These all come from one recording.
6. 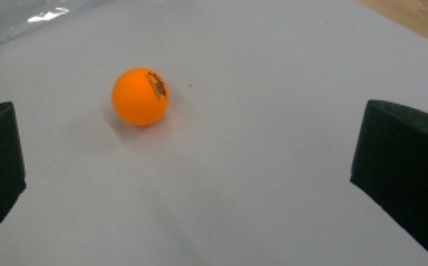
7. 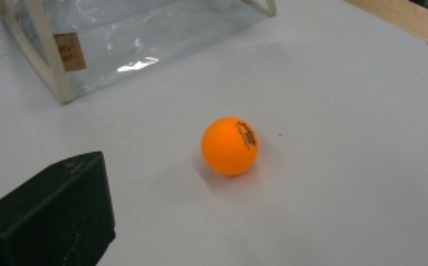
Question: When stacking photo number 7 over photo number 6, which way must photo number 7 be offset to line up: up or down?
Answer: up

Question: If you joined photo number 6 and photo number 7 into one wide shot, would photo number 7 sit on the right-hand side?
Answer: no

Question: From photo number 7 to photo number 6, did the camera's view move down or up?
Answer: down

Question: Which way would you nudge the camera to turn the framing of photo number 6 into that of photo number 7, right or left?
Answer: left

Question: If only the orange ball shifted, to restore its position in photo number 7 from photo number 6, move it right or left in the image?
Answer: right

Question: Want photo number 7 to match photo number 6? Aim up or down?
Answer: down

